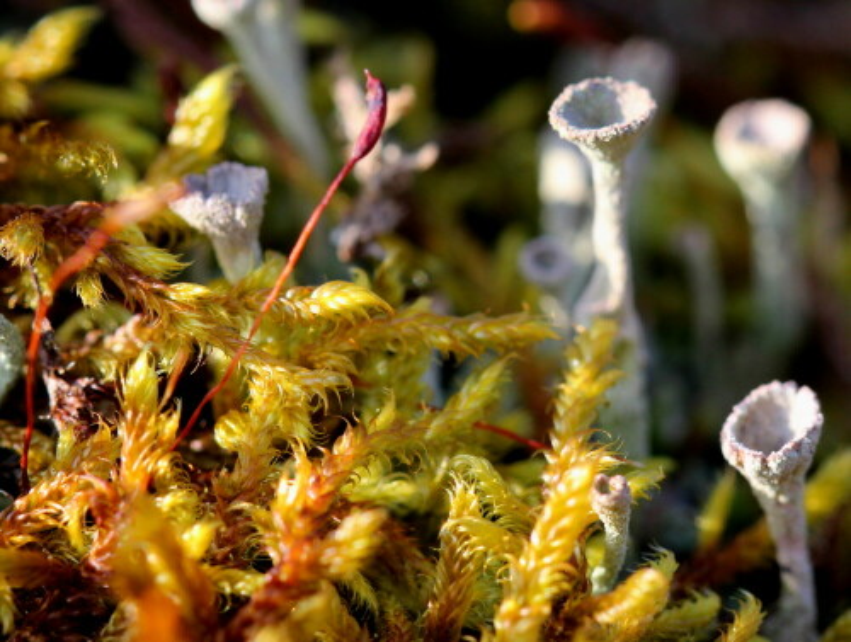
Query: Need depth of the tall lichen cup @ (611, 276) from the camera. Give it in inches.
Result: about 2.6 inches
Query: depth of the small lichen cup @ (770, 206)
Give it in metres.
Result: about 0.076 metres
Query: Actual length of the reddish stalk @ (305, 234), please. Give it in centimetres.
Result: about 1.8 centimetres
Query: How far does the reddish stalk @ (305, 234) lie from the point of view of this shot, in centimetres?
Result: about 5.9 centimetres
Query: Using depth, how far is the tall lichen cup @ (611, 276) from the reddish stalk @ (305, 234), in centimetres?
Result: about 1.6 centimetres
